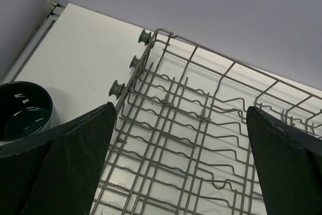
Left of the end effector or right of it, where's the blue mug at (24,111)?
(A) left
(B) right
(A)
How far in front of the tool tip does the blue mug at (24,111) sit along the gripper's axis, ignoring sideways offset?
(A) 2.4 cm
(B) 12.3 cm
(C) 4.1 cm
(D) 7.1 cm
(B)
